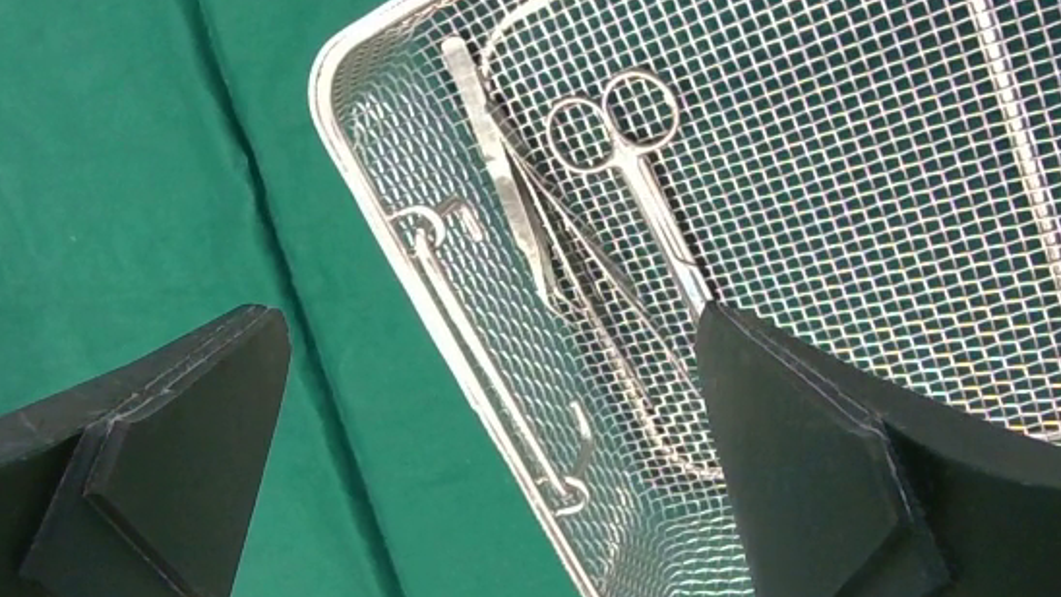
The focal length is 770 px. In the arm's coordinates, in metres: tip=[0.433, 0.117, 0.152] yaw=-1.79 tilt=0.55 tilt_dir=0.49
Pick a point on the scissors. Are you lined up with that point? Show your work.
Scissors: at (626, 156)
Going straight down, the gripper lands at: (628, 108)
Offset right in the picture ~ 0.002 m
Offset up in the picture ~ -0.017 m
Picture right, in the arm's axes = (cos(yaw), sin(yaw)) = (cos(-1.79), sin(-1.79)) = (-0.217, -0.976)
Picture up, in the arm's axes = (-sin(yaw), cos(yaw)) = (0.976, -0.217)
Move = offset right * picture right + offset up * picture up = 0.002 * (-0.217, -0.976) + (-0.017) * (0.976, -0.217) = (-0.017, 0.002) m
Goal = tip + move = (0.433, 0.117) + (-0.017, 0.002) = (0.416, 0.119) m
Length of the move = sqrt((-0.017)**2 + 0.002**2) = 0.017 m
Lined up (within 0.02 m)? 0.017 < 0.02, so yes
